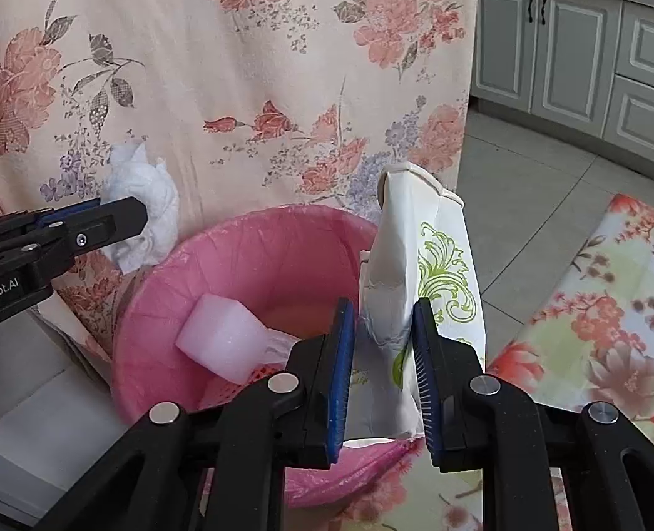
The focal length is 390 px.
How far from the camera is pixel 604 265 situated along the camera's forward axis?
1.031 ft

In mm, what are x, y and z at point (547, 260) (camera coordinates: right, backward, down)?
(692, -1078, -1)

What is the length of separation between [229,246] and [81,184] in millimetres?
152

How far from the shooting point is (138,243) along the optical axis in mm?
180

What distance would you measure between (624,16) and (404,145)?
1.285 metres

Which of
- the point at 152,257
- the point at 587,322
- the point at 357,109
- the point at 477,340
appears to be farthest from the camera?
the point at 357,109

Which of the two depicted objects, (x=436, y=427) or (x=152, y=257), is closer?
(x=436, y=427)

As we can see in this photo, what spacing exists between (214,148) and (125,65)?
0.129m

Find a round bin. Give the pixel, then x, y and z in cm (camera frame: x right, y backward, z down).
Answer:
(253,279), at (-7.5, -39.0, 1.5)

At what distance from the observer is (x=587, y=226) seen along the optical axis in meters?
1.130

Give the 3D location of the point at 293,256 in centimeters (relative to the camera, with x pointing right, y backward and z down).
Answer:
(-3.2, -37.6, -0.8)

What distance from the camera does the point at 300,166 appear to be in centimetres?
42.6

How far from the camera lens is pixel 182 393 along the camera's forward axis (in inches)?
13.17

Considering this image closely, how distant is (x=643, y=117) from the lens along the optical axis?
42.29 inches

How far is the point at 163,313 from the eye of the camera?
32.7 centimetres

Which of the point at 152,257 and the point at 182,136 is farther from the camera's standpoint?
the point at 182,136

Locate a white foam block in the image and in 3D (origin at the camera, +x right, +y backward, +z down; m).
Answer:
(221, 335), at (-0.090, -0.318, 0.060)

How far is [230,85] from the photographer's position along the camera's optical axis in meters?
0.340

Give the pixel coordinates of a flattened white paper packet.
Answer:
(422,279)

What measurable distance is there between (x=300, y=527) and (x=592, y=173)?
5.440 feet
